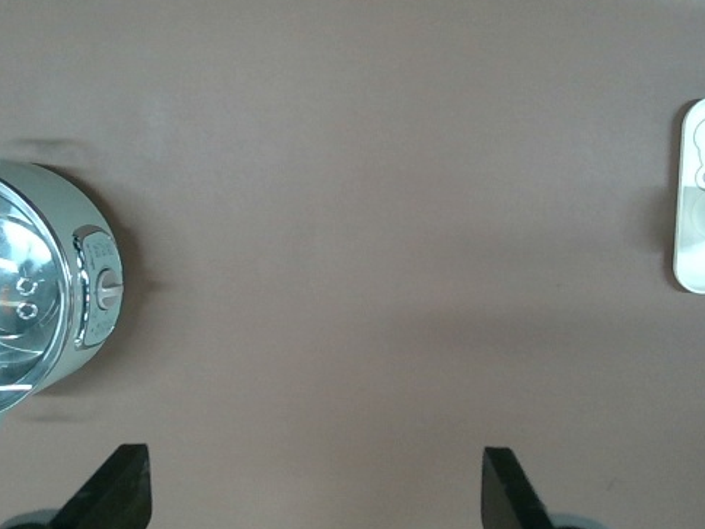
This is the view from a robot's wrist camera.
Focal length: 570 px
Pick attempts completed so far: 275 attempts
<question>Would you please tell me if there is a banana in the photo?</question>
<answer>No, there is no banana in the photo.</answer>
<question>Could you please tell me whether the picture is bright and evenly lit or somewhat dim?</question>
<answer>The picture is somewhat dim, with soft shadows on the surface.</answer>
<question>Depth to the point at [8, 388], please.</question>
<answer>about 54cm</answer>
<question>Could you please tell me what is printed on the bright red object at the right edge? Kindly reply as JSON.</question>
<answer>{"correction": "The object at the right edge is white or pale, not bright red.", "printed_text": null}</answer>
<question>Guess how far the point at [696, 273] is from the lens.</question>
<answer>about 64cm</answer>
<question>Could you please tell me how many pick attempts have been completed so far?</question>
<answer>So far, 275 attempts have been completed.</answer>
